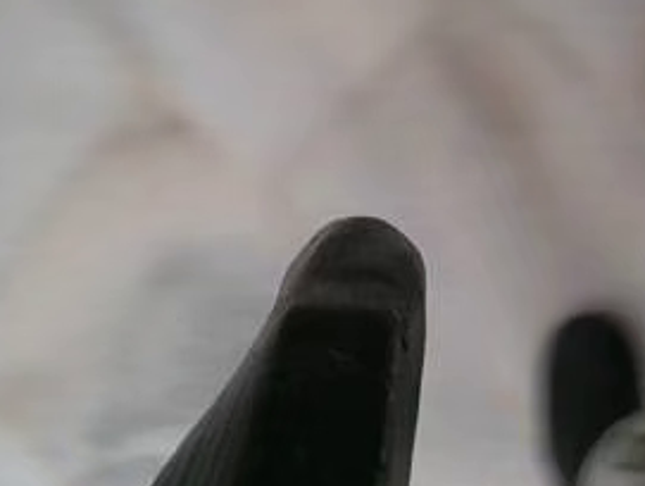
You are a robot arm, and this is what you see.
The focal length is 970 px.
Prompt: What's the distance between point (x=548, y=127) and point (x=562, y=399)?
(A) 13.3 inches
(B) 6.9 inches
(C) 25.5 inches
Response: B

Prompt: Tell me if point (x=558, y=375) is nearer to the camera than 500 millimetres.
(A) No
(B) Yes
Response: A

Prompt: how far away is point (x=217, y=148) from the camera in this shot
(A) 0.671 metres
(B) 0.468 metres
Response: A

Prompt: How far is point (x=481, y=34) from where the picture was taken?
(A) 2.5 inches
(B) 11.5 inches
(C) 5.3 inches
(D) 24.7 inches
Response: D

